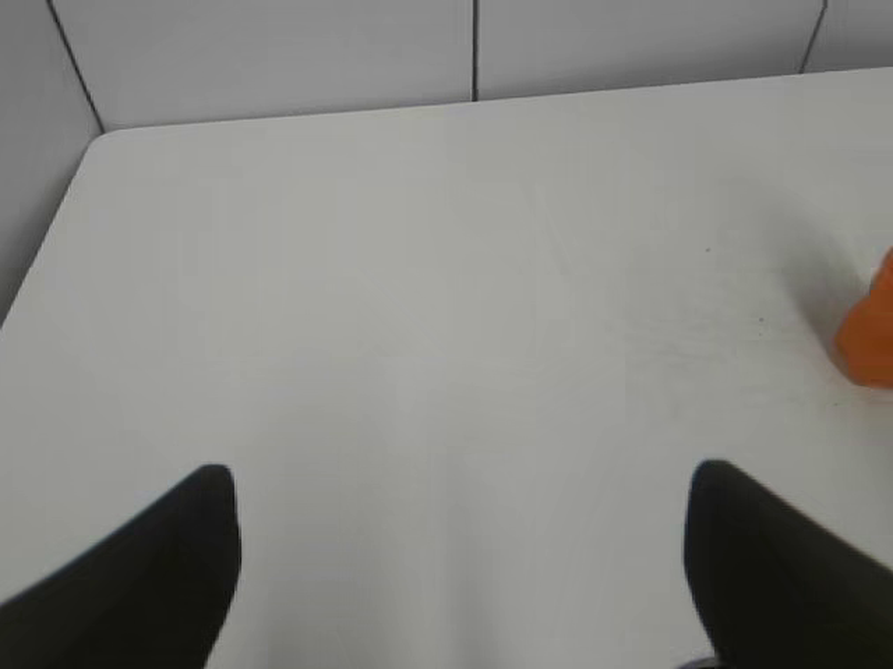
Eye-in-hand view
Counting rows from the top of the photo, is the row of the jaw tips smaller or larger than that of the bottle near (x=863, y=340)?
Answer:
The row number is larger for the jaw tips.
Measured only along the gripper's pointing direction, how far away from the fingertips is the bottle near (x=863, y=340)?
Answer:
Around 28.5 centimeters to go.
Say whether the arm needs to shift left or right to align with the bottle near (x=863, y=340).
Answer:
Right, that's it.
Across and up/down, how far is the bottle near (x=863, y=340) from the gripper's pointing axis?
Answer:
Shift 24.4 centimeters to the right and 8.7 centimeters down.
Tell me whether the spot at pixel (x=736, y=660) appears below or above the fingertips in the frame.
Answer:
The spot at pixel (x=736, y=660) appears below the fingertips in the frame.
